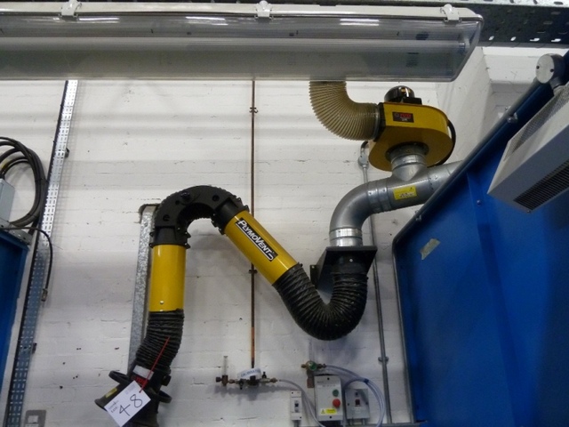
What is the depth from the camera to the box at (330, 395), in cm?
199.5
